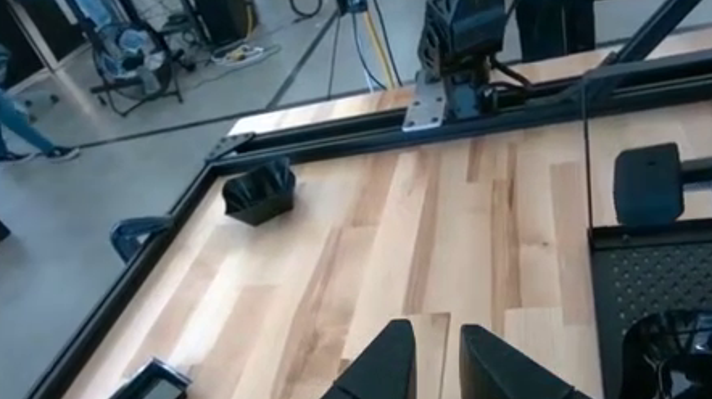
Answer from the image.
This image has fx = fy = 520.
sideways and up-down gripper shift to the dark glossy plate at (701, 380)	Right: 7.1 inches; down: 5.0 inches.
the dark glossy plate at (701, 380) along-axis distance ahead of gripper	7.0 inches.
